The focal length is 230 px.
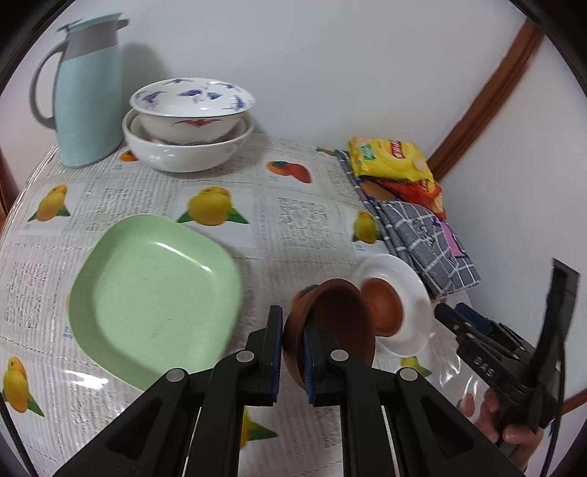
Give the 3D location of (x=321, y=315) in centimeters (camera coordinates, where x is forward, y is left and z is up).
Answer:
(13.1, -1.9, -3.6)

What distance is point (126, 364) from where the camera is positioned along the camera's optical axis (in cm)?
13.2

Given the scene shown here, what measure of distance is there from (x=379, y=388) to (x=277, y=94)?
0.46 meters

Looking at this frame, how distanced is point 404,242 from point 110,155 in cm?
49.1

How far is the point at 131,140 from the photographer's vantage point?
0.637 ft

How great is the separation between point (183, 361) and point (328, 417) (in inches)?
5.91

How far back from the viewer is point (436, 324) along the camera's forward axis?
0.31 m

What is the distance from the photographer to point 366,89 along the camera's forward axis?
365 mm

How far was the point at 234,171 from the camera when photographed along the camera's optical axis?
31.3 cm

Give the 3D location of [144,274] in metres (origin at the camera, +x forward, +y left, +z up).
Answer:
(0.177, 0.134, -0.018)

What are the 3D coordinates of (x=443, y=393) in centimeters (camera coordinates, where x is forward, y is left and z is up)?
(24.2, -24.1, -21.5)

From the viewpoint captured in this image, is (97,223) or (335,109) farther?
(335,109)

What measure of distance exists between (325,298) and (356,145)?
39.6cm

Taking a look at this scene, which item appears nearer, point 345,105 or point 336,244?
point 336,244

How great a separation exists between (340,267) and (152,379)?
251 mm

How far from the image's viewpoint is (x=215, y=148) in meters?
0.23

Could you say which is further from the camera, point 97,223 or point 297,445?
point 97,223

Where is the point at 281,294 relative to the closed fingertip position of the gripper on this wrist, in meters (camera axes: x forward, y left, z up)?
(0.110, 0.009, -0.007)

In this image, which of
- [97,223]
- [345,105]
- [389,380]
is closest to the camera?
[389,380]

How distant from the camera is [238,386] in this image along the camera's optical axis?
0.203ft

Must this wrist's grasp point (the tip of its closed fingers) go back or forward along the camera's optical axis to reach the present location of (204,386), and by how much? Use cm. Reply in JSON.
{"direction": "back", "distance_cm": 6.8}

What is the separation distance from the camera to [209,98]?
0.30 m

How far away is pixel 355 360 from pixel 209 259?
0.528 feet

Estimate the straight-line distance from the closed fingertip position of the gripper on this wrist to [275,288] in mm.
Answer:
111

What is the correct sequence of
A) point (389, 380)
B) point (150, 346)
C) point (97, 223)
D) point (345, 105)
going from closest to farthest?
point (389, 380) → point (150, 346) → point (97, 223) → point (345, 105)

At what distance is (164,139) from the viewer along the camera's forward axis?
8.73 inches

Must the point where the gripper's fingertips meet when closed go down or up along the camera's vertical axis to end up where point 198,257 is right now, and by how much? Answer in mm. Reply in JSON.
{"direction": "up", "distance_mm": 33}
